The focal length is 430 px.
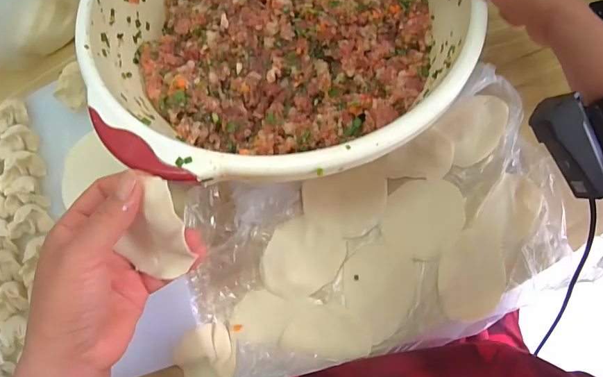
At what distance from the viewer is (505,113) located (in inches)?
13.95

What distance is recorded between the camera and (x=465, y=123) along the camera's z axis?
35.8 centimetres

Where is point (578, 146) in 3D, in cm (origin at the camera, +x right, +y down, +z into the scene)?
(17.5, -3.0, 22.9)

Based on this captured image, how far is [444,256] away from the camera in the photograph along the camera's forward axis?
0.334 meters

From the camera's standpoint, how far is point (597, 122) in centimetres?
23.2

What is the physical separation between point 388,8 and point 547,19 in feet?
0.496

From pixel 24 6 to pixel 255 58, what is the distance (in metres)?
0.252

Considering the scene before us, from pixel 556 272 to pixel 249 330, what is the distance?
27.0cm

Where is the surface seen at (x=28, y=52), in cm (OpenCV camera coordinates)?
(-30.2, -15.8, 39.0)

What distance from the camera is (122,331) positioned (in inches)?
9.18

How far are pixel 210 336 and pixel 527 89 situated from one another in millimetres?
369

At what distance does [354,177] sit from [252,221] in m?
0.092

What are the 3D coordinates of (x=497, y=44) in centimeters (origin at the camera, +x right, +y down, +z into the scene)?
(19.8, -14.8, 38.4)

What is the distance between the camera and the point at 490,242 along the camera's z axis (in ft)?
1.086

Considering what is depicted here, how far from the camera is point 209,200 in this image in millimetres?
351

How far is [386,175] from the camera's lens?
1.168 feet

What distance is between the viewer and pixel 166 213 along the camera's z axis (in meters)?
0.229
